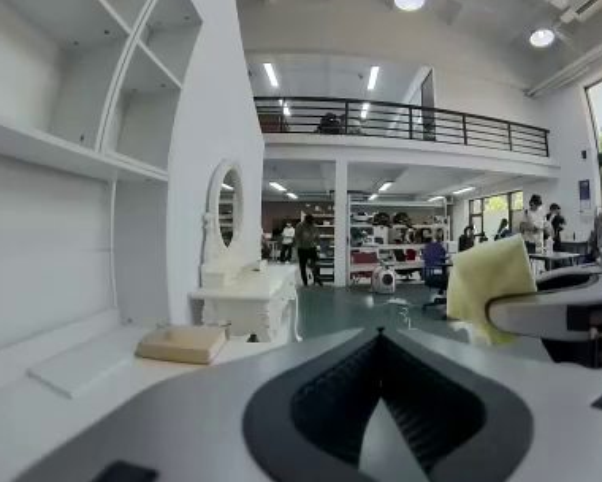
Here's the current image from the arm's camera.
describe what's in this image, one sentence A wide-angle gripper view of a large workshop-like room with white shelving and an ornate white vanity on the left, a yellow cloth held by a robot gripper on the right, and people and shelves in the background under a railed mezzanine.
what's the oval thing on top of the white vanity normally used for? It's a mirror, used for looking at your reflection.
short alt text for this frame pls Robot workspace with furniture and people behind
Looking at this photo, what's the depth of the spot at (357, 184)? Roughly 5.74 m.
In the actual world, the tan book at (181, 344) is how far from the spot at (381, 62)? It comes to 6.08 m.
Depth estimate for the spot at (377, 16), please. That's 3.72 m.
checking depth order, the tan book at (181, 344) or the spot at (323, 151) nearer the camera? Pretty sure it's the tan book at (181, 344).
